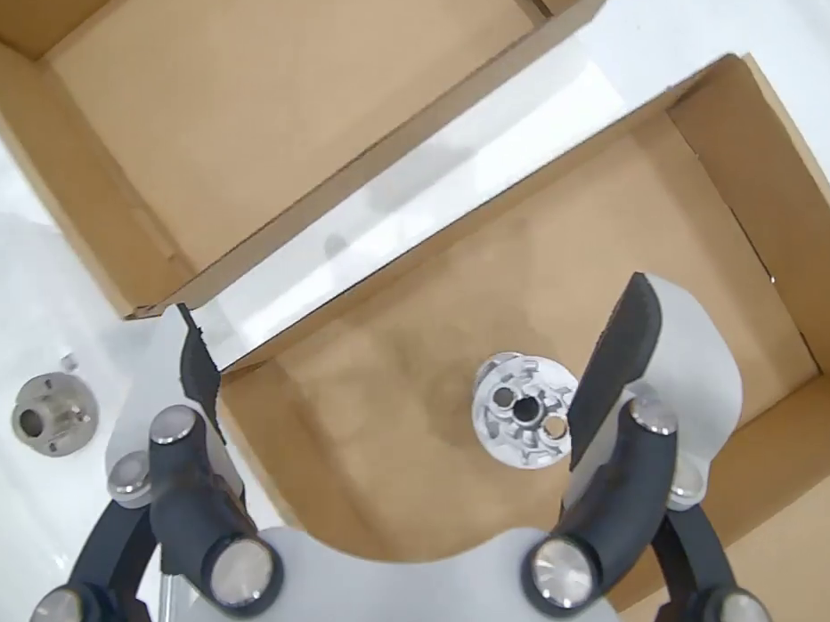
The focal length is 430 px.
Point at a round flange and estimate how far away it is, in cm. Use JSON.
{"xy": [53, 418], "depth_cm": 26.2}
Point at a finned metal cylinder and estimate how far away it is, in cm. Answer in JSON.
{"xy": [524, 411], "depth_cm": 23.2}
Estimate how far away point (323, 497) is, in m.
0.240
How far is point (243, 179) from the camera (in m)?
0.269
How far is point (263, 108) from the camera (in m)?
0.269
